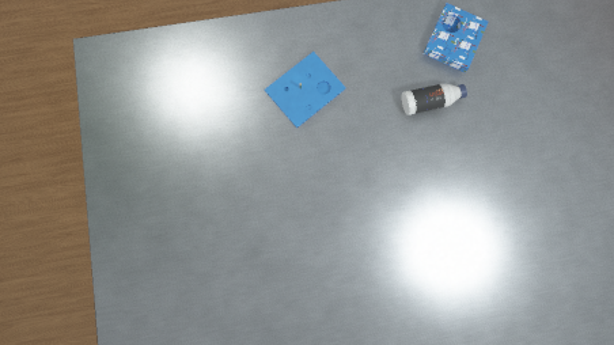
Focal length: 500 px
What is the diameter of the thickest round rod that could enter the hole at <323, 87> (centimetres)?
3.1 centimeters

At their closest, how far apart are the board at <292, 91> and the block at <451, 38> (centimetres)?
19.7 centimeters

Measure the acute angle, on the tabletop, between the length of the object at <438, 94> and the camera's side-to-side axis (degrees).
13°

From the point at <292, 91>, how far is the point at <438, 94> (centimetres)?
31.2 centimeters

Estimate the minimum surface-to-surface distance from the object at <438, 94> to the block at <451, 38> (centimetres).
4.0 centimeters

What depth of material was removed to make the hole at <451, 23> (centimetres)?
2.5 centimeters

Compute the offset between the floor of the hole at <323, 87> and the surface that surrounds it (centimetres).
0.7 centimeters

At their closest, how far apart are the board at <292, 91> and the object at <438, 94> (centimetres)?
12.3 centimeters

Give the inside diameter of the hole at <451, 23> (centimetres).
4.5 centimeters

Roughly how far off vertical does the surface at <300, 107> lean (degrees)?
89°

